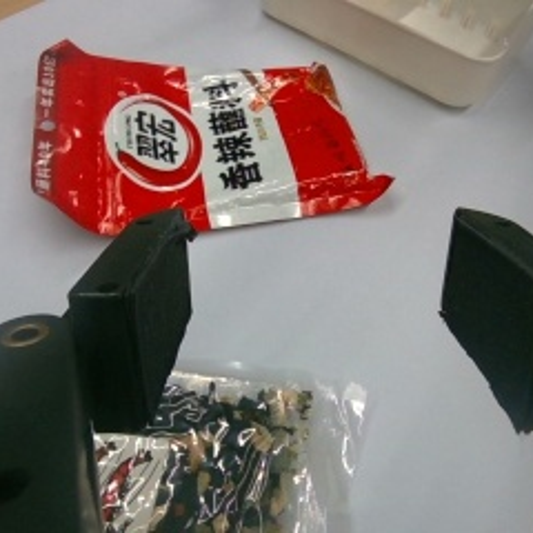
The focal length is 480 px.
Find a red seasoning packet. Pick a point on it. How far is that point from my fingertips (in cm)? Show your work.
Where the fingertips would meet: pixel (309, 245), depth ≈ 10.8 cm
Red seasoning packet: pixel (225, 145), depth ≈ 32.9 cm
Forward = object depth − fingertip depth = 32.9 − 10.8 = 22.1 cm
Right of the fingertips ≈ -4.8 cm
Down from the fingertips ≈ -7.8 cm
Straight-line distance = √(forward² + right² + down²) = √(22.1² + (-4.8)² + (-7.8)²) = 23.9 cm
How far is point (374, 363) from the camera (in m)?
0.262
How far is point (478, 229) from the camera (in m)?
0.095
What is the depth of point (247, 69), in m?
0.365
